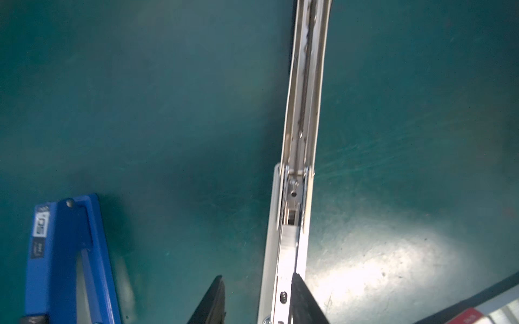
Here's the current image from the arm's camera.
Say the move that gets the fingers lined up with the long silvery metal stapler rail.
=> 1.1 inches to the right, then 0.3 inches up
